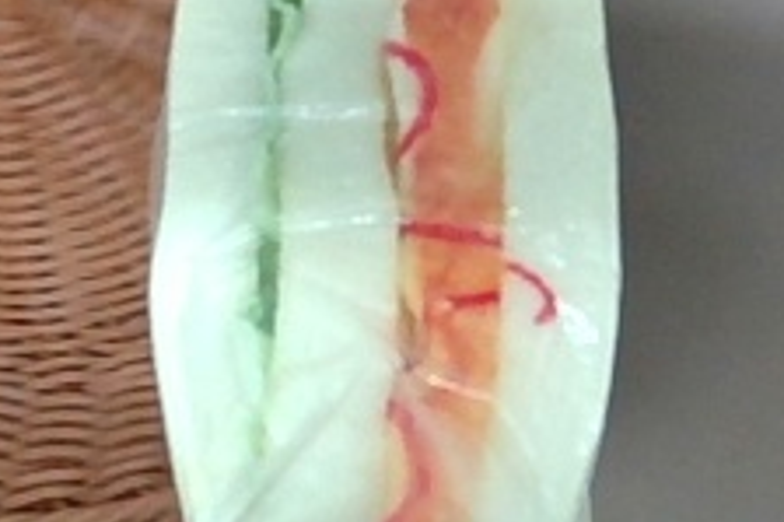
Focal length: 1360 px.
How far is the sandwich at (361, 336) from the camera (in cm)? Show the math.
Real size ≈ 4.7 cm
Opposite edges: (155, 336), (614, 336)
Size in the image = 614 − 155 = 459 px
Distance = focal length × real size / size in the image = 1360 × 4.7 / 459 = 13.9 cm
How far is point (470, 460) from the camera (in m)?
0.13
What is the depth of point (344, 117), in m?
0.15
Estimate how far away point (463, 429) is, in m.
0.13
